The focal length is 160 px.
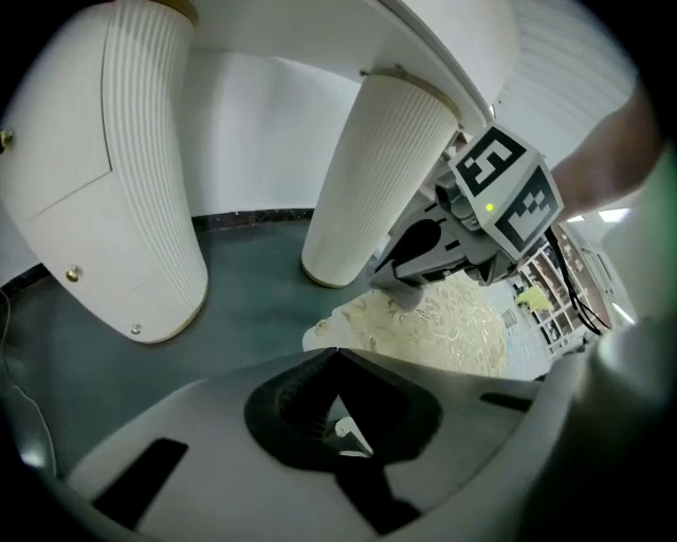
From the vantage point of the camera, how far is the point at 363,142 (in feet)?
1.058

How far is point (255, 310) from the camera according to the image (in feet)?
1.711

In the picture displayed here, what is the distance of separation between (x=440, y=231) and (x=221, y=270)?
0.701 metres

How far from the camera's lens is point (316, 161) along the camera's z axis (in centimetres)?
69.4

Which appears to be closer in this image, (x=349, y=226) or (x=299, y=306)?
(x=349, y=226)

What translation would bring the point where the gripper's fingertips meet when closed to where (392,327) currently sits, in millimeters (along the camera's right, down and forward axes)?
(55, 8, 57)

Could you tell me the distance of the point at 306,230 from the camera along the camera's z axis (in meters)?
0.901

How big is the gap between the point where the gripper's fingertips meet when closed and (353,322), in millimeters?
66

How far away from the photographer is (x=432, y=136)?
0.922ft

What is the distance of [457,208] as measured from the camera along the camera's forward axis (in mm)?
122

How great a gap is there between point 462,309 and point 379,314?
161mm

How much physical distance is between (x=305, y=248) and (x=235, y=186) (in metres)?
0.415

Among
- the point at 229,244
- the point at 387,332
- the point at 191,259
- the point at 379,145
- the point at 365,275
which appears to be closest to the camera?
the point at 387,332

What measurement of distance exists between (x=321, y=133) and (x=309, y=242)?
1.677 feet

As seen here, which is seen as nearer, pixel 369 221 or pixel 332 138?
pixel 369 221

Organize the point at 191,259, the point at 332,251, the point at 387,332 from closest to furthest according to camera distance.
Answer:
the point at 387,332 < the point at 191,259 < the point at 332,251

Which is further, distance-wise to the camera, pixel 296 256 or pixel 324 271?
pixel 296 256

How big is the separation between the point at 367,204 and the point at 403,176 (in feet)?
0.407

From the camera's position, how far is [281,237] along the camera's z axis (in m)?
0.796

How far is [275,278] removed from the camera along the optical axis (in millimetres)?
634

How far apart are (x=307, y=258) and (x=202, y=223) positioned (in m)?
0.533

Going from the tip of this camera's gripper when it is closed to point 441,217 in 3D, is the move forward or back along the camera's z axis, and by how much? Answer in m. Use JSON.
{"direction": "forward", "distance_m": 0.039}

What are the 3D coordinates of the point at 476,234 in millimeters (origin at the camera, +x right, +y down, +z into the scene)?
(122, -32, 112)

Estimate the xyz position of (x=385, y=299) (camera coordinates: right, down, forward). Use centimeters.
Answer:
(5.9, 3.3, 18.6)

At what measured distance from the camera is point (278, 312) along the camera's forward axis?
55.1 cm

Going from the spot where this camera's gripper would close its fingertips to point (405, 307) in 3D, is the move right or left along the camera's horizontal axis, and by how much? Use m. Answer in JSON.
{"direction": "right", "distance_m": 0.074}

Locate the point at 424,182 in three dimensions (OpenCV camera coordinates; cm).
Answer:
(80.9, -81.8, 125.3)
